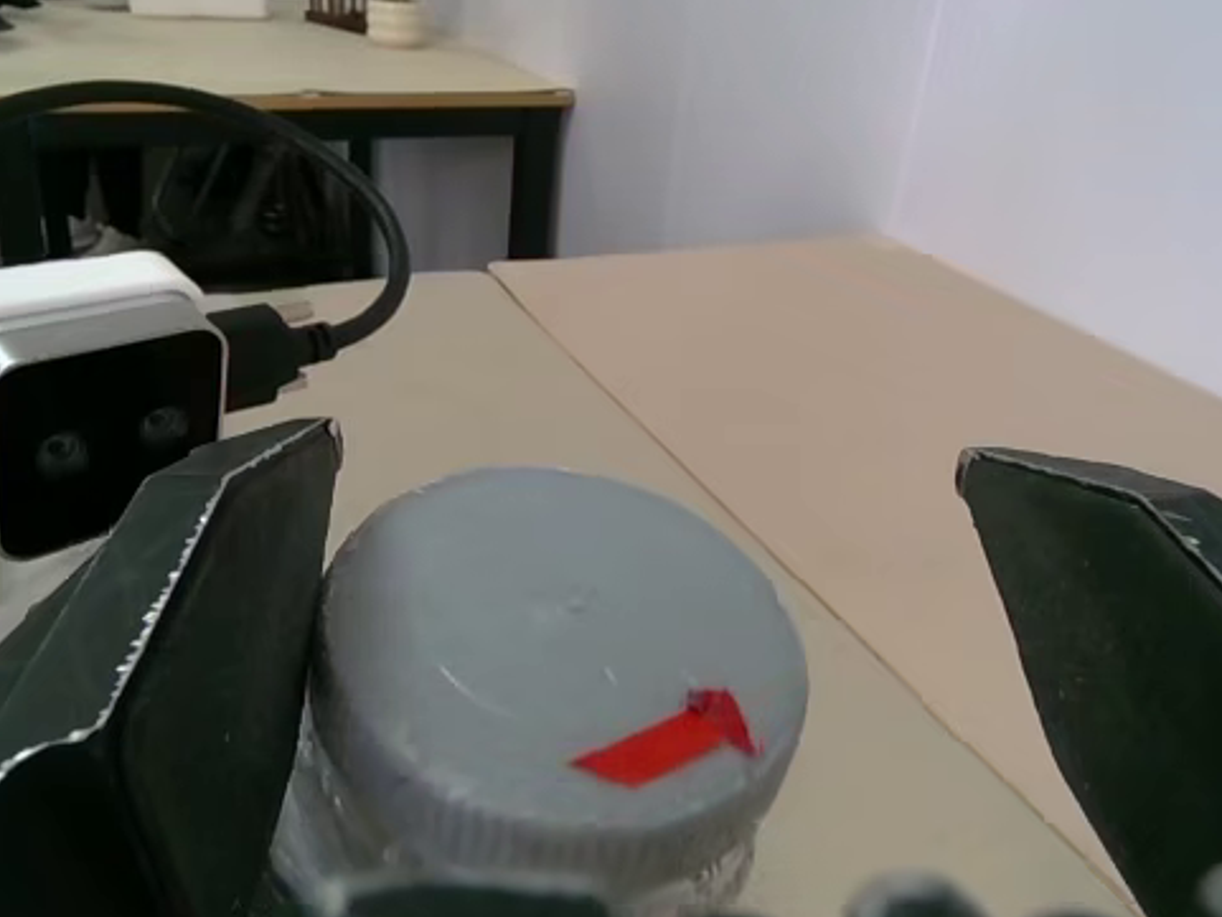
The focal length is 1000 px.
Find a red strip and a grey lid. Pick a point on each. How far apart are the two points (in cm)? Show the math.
Red strip: at (712, 725), depth: about 8.4 cm
Grey lid: at (527, 615), depth: about 9.0 cm
Offset in the image plane: about 1.8 cm
Depth offset = 9.0 - 8.4 = 0.6 cm
Total distance = sqrt(offset in the image plane^2 + depth offset^2) = sqrt(1.8^2 + 0.6^2) = 1.9 cm
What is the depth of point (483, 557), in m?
0.091
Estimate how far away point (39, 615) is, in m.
0.064
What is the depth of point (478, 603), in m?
0.088
